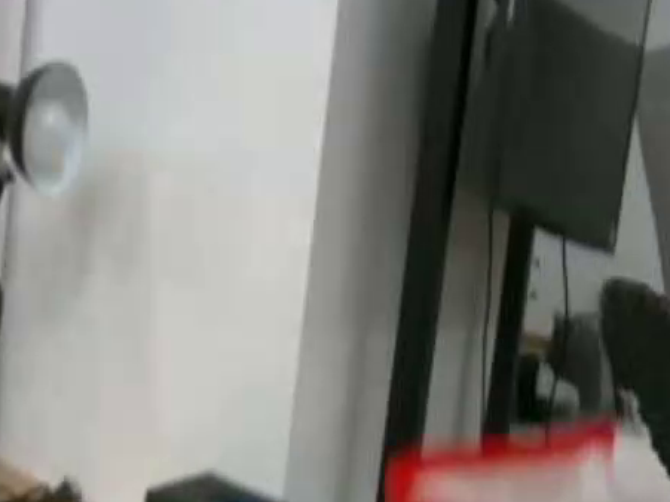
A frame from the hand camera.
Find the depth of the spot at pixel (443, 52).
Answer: Roughly 87.6 cm from the viewpoint.
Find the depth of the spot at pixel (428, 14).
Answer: Roughly 103.4 cm from the viewpoint.
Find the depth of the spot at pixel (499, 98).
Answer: Roughly 83.5 cm from the viewpoint.
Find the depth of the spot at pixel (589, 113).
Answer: Roughly 116.3 cm from the viewpoint.
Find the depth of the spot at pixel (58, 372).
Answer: Roughly 102.3 cm from the viewpoint.
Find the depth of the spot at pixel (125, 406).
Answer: Roughly 96.5 cm from the viewpoint.
